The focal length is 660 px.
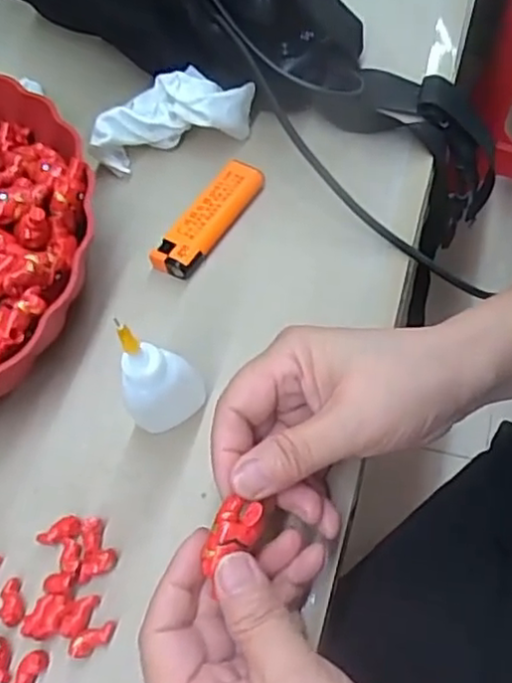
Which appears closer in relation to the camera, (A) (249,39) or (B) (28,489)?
(B) (28,489)

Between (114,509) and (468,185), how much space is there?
0.984ft

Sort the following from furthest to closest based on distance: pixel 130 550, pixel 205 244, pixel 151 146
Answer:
1. pixel 151 146
2. pixel 205 244
3. pixel 130 550

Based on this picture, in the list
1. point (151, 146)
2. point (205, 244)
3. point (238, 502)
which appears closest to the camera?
point (238, 502)

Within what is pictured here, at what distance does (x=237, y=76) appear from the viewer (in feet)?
1.307

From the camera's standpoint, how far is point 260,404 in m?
0.274

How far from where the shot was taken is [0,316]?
30.5 centimetres

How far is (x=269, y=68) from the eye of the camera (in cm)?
38.7

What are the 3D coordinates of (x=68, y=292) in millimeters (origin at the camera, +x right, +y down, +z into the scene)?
(-84, -24, 318)

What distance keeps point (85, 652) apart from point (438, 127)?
0.336 meters

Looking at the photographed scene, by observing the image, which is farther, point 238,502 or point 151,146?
point 151,146

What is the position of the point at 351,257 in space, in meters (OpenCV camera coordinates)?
(0.055, -0.048, 0.363)

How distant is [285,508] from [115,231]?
0.200 meters

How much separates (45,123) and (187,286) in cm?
12.5

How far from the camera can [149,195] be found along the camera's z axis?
0.407 metres

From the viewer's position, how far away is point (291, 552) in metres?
0.271

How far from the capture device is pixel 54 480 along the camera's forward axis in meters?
0.326

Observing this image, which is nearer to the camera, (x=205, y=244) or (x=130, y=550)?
(x=130, y=550)

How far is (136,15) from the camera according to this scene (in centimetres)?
39.1

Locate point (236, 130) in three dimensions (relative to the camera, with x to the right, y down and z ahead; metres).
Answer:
(-0.010, -0.129, 0.397)

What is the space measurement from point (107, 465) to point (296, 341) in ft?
0.371

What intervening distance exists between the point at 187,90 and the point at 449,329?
0.213 metres

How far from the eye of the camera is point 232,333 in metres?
0.350
